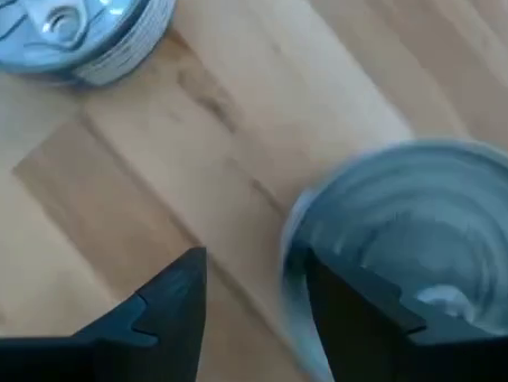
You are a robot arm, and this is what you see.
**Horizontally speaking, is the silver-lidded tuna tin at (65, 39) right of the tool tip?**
nope

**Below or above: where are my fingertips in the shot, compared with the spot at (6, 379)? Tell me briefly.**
The fingertips appear above the spot at (6, 379) in the shot.

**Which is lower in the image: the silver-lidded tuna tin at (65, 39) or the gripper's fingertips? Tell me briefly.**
The gripper's fingertips are lower in the image.

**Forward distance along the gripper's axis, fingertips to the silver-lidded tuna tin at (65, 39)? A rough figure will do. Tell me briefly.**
The silver-lidded tuna tin at (65, 39): 3 cm.

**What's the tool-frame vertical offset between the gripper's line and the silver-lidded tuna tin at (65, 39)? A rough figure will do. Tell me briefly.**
Just 6 cm up.

